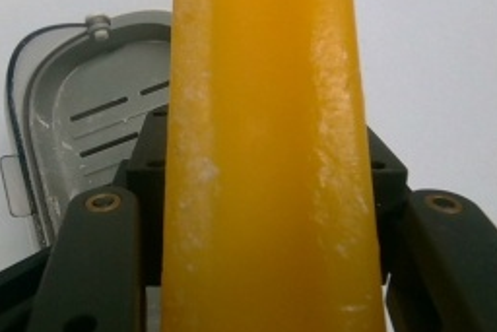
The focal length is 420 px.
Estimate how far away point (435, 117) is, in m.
0.24
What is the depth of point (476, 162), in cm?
23.3
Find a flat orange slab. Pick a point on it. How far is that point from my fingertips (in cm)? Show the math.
Where the fingertips would meet: pixel (240, 129), depth ≈ 10.8 cm
Flat orange slab: pixel (261, 156), depth ≈ 7.4 cm
Forward = object depth − fingertip depth = 7.4 − 10.8 = -3.4 cm
Right of the fingertips ≈ 0.2 cm
Down from the fingertips ≈ 0.6 cm
Total distance = √(forward² + right² + down²) = √((-3.4)² + 0.2² + 0.6²) = 3.5 cm
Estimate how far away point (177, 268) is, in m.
0.07
